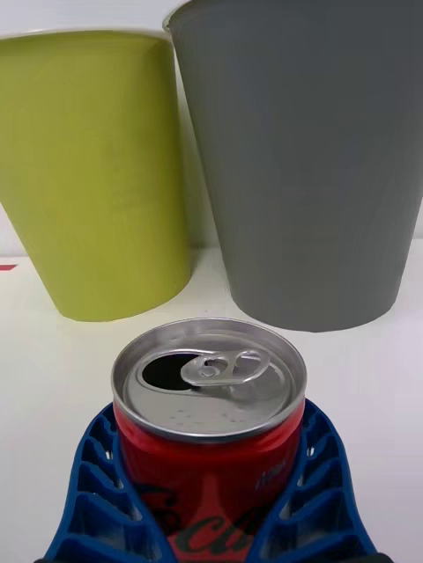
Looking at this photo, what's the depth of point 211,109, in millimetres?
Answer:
225mm
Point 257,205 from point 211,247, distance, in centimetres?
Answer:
23.3cm
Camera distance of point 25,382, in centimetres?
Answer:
27.1cm
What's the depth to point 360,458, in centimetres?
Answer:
18.0cm
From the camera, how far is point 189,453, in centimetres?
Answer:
9.0cm
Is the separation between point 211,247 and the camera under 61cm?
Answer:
yes
